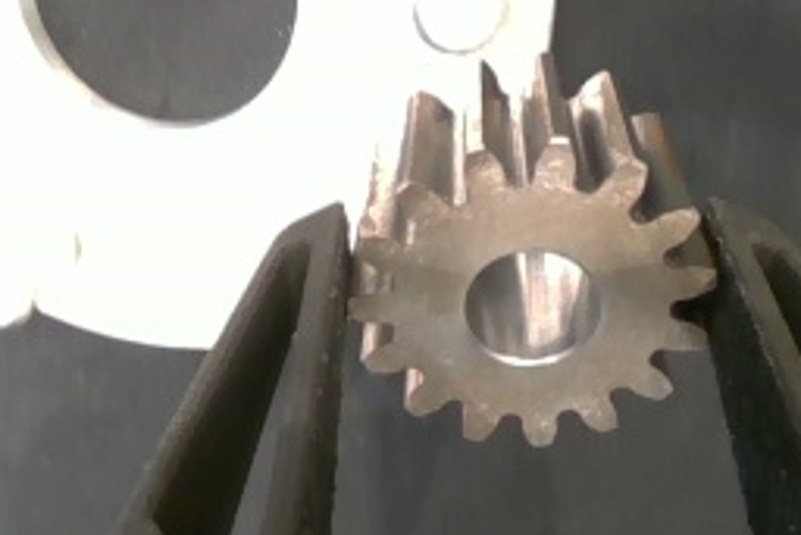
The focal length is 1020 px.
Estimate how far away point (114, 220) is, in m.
0.20
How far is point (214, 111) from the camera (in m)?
0.19
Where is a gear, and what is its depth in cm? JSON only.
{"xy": [527, 276], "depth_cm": 11.9}
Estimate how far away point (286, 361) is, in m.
0.10
